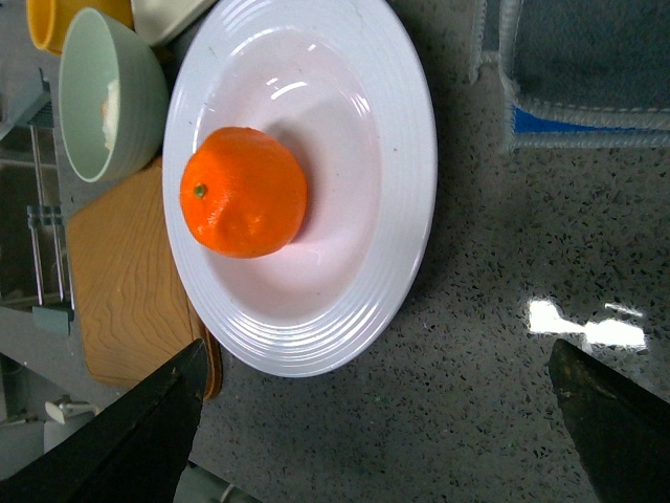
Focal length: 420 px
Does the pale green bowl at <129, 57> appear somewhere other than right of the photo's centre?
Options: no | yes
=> yes
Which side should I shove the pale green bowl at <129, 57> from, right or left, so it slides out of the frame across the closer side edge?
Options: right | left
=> right
